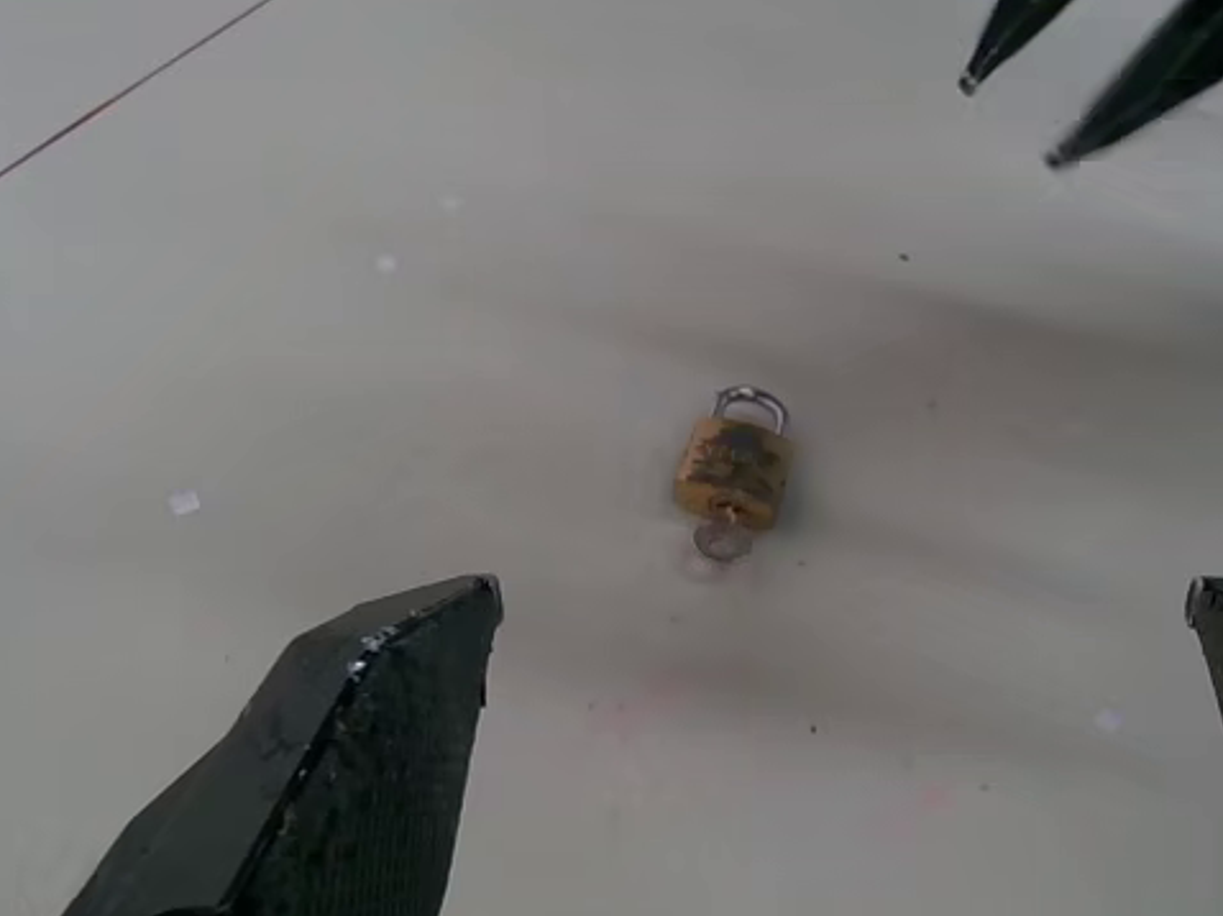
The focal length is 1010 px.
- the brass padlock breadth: 0.9 in
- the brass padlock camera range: 8.3 in
